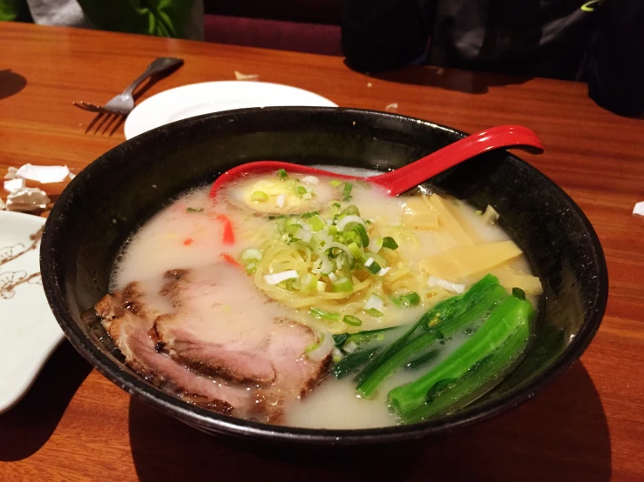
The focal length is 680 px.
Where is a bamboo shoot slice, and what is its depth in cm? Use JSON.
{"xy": [470, 260], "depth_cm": 27.6}
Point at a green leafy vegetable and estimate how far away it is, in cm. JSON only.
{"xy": [431, 324], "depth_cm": 25.5}
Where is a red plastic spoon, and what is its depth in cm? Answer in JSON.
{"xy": [411, 170], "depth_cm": 31.3}
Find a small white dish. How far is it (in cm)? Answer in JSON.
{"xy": [214, 101], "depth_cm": 44.4}
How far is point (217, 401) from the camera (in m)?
0.22
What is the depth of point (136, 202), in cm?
28.9
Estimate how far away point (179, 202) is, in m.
0.31
